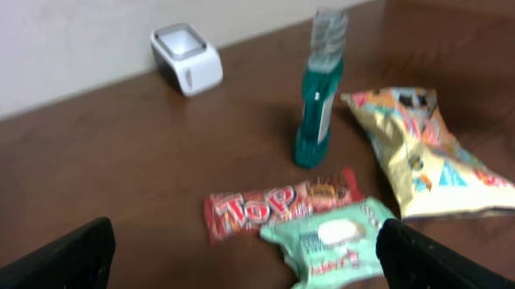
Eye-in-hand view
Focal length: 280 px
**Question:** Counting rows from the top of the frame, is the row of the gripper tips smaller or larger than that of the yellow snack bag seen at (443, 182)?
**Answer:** Larger.

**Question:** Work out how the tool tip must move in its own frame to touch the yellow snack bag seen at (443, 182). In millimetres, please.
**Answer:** Right 192 mm / down 84 mm / forward 146 mm.

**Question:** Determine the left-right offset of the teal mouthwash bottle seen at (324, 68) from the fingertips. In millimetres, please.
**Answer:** Right 79 mm.

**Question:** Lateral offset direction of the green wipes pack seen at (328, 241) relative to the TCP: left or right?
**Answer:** Right.

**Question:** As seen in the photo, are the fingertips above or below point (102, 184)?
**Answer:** Below.

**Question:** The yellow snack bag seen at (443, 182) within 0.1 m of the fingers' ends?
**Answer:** Nope.

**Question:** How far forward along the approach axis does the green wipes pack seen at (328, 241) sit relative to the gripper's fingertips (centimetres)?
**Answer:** 10.1 cm.

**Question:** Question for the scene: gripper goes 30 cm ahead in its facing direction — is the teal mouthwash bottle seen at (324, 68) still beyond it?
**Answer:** Nope.

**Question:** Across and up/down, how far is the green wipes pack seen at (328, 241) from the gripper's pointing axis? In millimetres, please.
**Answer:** Right 73 mm / down 112 mm.

